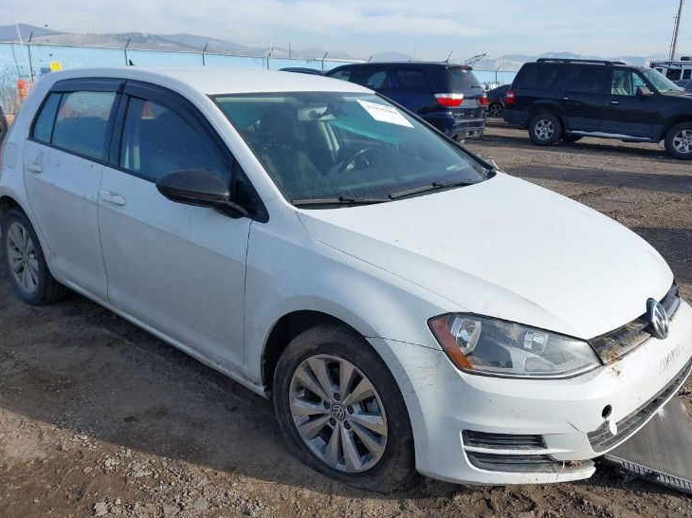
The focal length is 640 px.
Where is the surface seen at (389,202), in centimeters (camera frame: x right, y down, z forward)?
(21, -27, 307)

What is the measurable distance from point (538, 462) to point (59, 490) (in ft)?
6.61

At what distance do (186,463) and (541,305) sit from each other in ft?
5.76

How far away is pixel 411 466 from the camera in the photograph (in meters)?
2.56

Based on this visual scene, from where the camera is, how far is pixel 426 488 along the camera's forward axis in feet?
9.00

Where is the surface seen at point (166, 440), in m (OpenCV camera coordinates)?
(-0.87, 0.88, 3.12)

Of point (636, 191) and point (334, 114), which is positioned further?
point (636, 191)

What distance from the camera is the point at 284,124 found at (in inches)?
132

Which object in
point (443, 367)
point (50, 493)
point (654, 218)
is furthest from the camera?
point (654, 218)

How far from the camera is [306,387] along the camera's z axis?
9.26 ft

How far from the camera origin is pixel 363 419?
2.62 metres

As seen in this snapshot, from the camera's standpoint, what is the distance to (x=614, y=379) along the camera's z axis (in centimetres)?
235

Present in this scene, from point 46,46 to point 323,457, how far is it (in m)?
21.6

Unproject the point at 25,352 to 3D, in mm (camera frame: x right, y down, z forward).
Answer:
(-2010, 586, 4051)

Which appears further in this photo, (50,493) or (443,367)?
(50,493)

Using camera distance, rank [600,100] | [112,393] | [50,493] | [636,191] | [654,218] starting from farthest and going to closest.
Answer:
[600,100] > [636,191] > [654,218] > [112,393] > [50,493]

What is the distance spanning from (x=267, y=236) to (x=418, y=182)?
98 cm

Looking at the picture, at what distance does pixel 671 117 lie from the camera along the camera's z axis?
13.1 meters

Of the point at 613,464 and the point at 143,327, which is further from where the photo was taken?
the point at 143,327

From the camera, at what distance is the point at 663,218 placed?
7.77 metres

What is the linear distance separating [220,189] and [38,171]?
6.60ft

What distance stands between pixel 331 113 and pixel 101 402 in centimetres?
204

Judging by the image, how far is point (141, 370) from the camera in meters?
3.82
